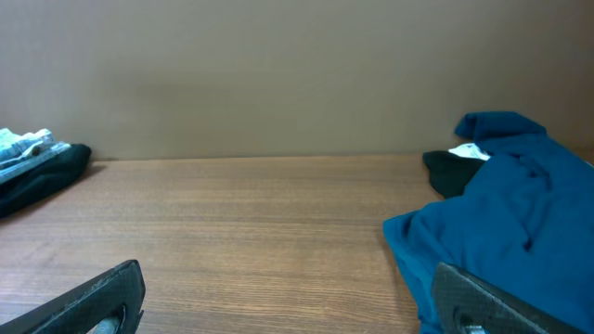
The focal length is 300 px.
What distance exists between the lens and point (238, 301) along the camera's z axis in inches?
12.26

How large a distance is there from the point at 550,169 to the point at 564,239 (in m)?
0.148

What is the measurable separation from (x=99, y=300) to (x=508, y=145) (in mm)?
593

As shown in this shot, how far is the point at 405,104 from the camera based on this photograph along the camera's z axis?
56.6 centimetres

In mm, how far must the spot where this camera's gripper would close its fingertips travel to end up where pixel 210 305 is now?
256

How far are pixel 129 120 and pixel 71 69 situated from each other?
0.141 m

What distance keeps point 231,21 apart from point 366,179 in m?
0.361

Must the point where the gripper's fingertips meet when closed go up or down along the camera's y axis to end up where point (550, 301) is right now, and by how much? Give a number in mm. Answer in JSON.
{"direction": "down", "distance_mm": 77}

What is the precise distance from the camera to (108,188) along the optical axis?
564mm

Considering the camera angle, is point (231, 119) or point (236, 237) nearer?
point (236, 237)

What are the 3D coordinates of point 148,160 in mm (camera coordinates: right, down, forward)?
(-325, -11, 671)

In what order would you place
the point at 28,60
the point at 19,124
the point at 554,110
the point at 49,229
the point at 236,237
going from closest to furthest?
the point at 236,237
the point at 49,229
the point at 554,110
the point at 28,60
the point at 19,124

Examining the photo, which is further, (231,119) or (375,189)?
(231,119)

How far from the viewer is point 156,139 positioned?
25.86 inches

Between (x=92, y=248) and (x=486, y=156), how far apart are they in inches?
24.49

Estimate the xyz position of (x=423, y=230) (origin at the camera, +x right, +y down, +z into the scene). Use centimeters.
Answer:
(14.9, 7.4, 34.4)

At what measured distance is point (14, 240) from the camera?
43.7 cm

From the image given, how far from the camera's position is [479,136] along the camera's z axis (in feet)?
1.781

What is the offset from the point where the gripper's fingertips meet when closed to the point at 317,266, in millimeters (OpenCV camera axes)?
(28, 82, 253)

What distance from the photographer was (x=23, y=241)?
433mm

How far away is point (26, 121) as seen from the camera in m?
0.667

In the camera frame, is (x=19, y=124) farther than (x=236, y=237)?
Yes

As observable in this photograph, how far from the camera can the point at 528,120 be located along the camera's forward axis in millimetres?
540

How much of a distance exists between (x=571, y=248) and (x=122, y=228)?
55.0cm

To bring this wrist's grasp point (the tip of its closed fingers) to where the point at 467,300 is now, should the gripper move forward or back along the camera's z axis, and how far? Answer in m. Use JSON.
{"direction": "back", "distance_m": 0.017}

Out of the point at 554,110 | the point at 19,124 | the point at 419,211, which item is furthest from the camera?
the point at 19,124

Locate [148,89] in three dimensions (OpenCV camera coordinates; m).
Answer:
(-0.293, -0.153, 0.600)
